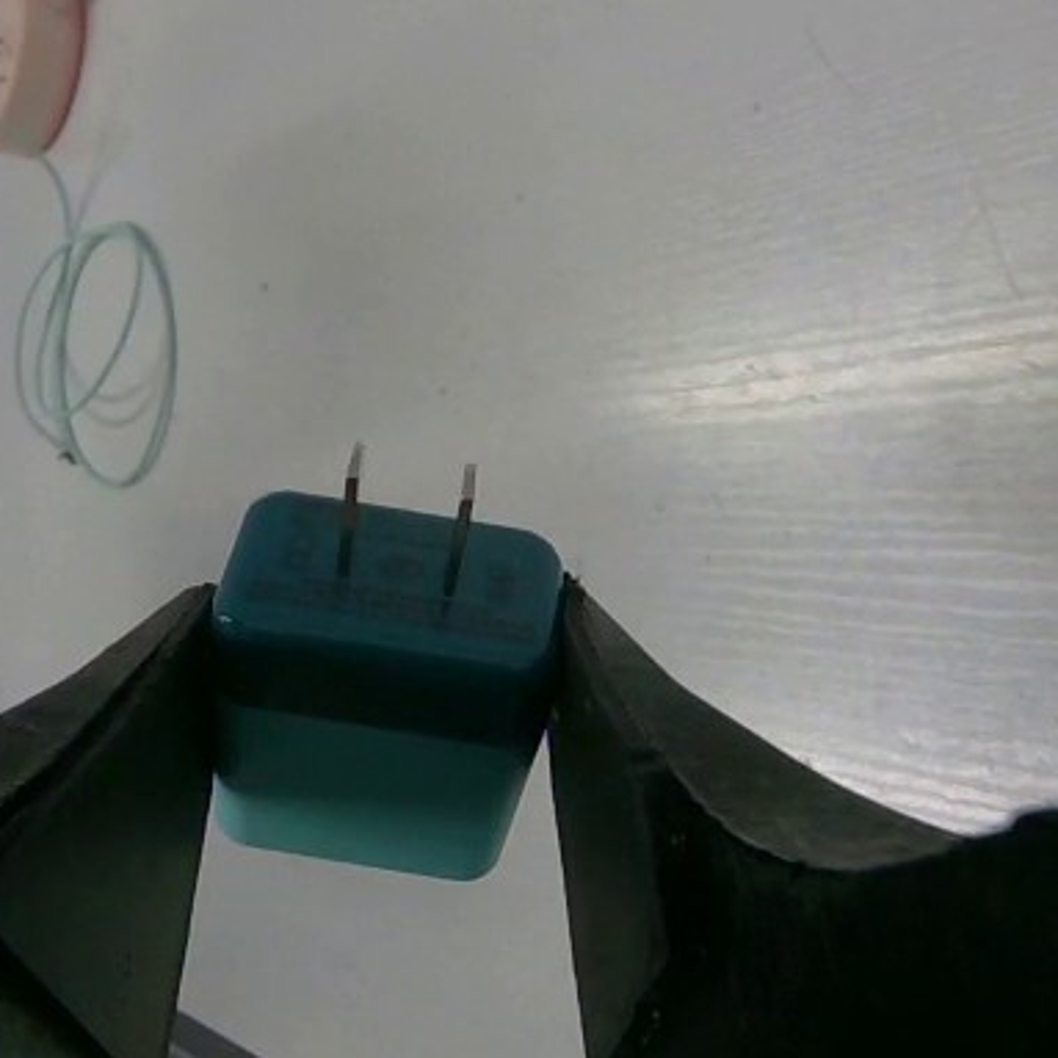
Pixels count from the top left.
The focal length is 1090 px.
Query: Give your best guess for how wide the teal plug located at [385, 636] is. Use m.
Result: 0.039 meters.
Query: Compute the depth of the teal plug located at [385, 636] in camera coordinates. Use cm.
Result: 12.2 centimeters.
